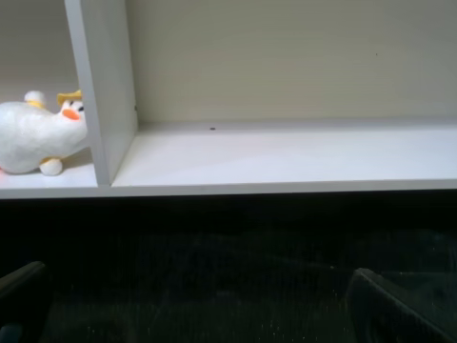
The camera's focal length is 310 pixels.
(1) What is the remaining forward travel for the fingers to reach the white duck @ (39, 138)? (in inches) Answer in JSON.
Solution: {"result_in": 8.8}
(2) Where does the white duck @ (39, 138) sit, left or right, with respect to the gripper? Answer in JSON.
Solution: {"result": "left"}
